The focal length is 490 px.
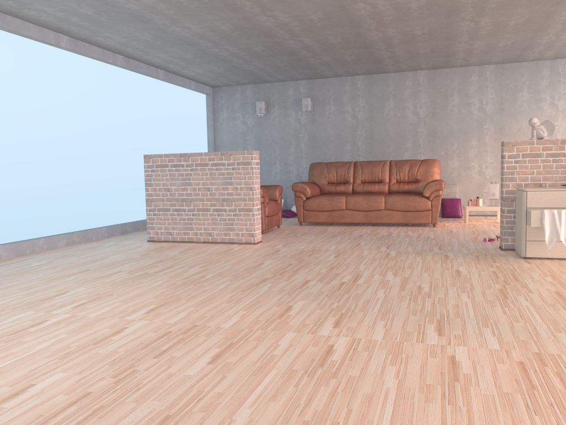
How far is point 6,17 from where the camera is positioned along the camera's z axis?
4.99 m

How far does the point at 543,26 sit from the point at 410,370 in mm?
5461

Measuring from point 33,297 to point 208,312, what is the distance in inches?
52.0

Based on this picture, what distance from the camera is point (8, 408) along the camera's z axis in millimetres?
1726

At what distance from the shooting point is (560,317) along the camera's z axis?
2612 mm

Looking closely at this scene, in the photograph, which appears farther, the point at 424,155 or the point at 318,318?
the point at 424,155

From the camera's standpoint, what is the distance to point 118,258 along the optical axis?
485cm

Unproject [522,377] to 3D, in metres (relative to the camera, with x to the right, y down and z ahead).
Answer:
(0.92, 0.63, 1.88)

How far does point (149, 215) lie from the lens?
5940 mm

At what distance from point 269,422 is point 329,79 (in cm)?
787

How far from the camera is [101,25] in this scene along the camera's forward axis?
5.43m

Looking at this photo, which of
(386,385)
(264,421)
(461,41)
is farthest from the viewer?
(461,41)

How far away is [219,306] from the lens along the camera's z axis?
2.98 metres

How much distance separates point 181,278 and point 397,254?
207cm

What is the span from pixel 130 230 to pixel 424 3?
15.7ft

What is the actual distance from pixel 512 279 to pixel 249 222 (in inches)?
113

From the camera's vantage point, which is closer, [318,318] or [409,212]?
[318,318]

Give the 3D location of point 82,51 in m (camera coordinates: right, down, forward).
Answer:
(-2.48, -1.98, 6.05)

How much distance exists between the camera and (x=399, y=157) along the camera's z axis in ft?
28.0

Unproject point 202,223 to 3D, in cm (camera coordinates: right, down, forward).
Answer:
(-95, 13, 573)

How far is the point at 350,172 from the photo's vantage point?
25.6ft

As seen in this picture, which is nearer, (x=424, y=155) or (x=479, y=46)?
(x=479, y=46)

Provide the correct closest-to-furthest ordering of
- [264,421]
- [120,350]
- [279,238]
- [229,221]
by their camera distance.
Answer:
[264,421] → [120,350] → [229,221] → [279,238]
